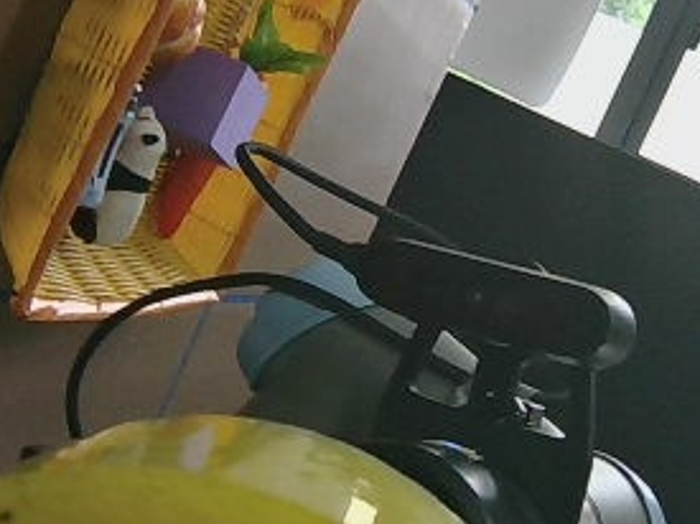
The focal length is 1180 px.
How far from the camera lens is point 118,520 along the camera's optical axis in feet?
0.493

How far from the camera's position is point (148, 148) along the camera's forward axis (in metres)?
0.754

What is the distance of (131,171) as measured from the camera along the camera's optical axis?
0.751 metres

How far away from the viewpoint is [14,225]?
0.706m

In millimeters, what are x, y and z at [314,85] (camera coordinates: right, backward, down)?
(-28, -936, -140)

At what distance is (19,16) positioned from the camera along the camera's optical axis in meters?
0.669

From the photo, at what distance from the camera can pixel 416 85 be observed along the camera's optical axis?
139.6 cm

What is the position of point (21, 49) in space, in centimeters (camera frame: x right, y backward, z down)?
(-18.6, -68.5, -12.1)

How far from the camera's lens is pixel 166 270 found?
898 millimetres

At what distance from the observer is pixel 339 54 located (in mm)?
1133

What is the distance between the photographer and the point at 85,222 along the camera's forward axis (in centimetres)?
75.1
